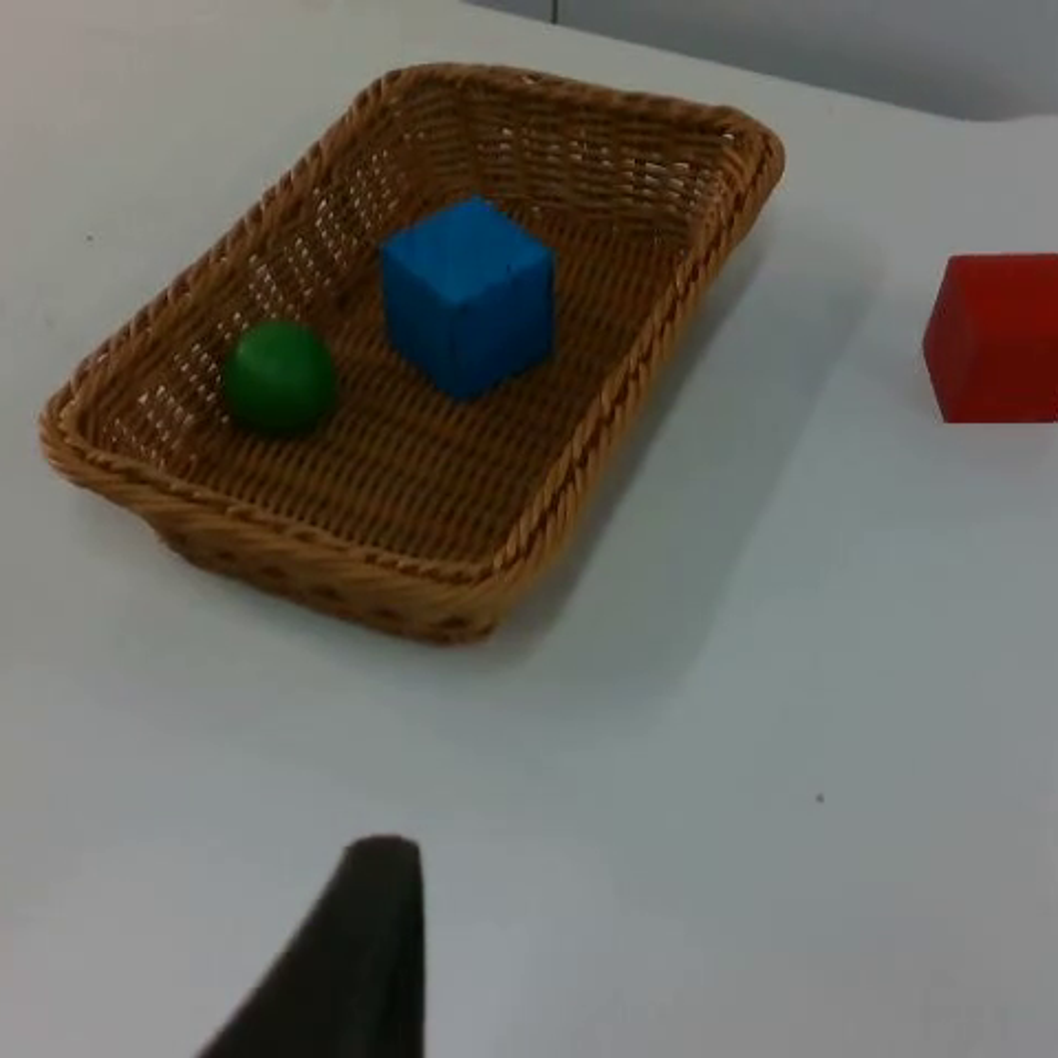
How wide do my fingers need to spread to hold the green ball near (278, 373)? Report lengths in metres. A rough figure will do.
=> 0.04m
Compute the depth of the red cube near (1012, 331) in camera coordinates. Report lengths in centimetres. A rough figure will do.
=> 52cm
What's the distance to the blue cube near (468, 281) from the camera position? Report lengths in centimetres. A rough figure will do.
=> 51cm
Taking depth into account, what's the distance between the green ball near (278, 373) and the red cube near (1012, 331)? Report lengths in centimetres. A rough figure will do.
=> 28cm
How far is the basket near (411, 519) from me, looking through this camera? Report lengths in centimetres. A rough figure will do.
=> 50cm
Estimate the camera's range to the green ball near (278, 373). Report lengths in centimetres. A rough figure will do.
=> 51cm
